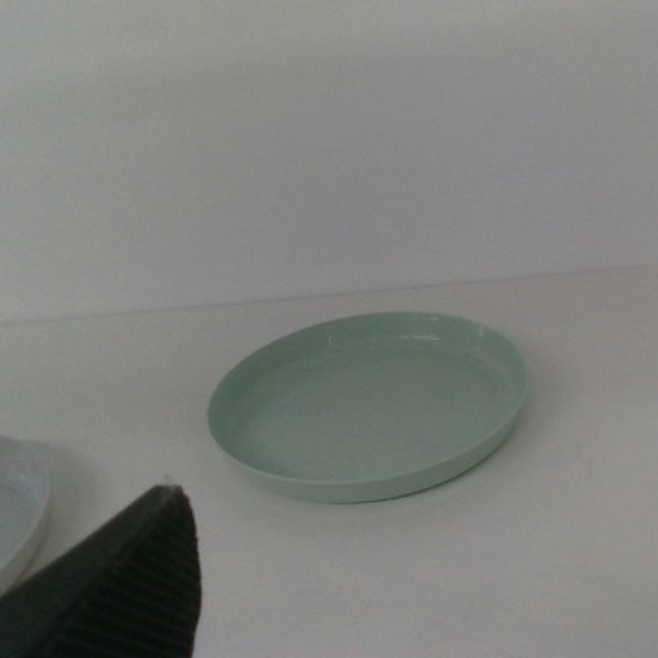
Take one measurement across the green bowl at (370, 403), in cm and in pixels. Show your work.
Real size ≈ 17.9 cm
Edge pixels: (219, 445), (524, 369)
Size in pixels = √((524 - 219)² + (445 - 369)²) = 314 px
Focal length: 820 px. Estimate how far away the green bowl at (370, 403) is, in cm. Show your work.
Depth = focal length × real size / size in pixels = 820 × 17.9 / 314 = 46.7 cm
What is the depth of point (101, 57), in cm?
56.9
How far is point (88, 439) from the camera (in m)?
0.49
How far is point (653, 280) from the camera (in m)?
0.60
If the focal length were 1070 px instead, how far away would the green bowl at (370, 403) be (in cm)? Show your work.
Depth = focal length × real size / size in pixels = 1070 × 17.9 / 314 = 61.0 cm
